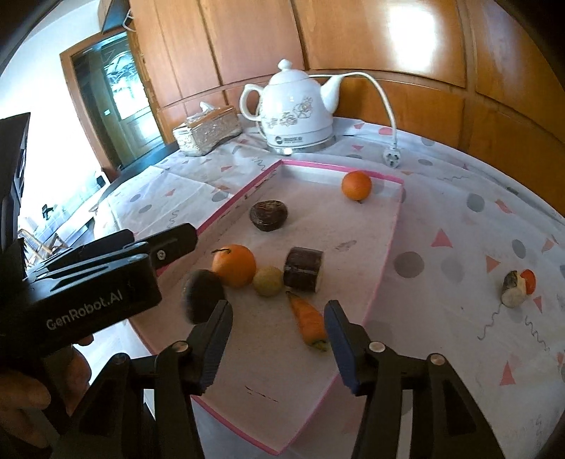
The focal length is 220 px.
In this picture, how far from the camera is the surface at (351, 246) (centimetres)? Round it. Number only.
21

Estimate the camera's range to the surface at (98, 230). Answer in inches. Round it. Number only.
15

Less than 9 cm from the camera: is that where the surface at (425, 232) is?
No

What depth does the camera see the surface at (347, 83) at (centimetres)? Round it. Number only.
37

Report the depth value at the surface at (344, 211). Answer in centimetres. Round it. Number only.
25

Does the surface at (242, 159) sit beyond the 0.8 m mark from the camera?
No

